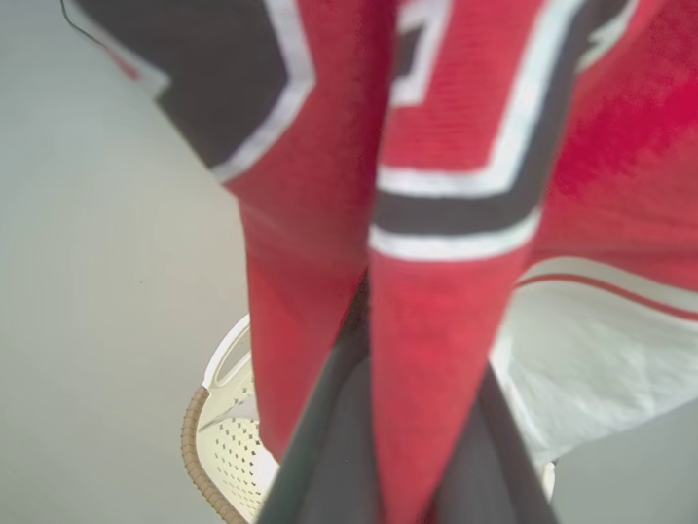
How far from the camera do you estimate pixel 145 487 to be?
0.553m

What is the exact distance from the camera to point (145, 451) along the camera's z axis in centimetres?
57.8

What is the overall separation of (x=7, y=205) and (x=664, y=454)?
105.8cm

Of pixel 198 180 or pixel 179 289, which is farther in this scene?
pixel 198 180

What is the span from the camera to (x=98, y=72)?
112.6cm

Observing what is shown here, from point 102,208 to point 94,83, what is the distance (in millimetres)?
433

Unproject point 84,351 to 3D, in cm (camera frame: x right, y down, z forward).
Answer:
(-34.7, 11.6, 67.4)

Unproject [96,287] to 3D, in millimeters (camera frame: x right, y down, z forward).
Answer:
(-364, 36, 738)

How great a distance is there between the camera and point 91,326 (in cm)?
69.6

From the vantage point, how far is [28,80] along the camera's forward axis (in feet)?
3.747

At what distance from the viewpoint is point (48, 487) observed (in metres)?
0.568

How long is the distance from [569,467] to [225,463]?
35.6 centimetres

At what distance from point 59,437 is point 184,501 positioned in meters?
0.183

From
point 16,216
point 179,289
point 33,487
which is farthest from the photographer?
point 16,216

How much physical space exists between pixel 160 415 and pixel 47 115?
0.769 meters

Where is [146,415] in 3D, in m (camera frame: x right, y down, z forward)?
(-0.239, 0.182, 0.605)

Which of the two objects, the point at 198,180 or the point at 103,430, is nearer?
the point at 103,430

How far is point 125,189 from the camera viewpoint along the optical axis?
86.4cm

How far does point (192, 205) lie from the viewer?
82.1cm

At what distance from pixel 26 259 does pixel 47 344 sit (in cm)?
18.1

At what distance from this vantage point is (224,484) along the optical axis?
17.26 inches

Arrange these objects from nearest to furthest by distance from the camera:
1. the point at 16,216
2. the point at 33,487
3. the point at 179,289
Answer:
the point at 33,487, the point at 179,289, the point at 16,216
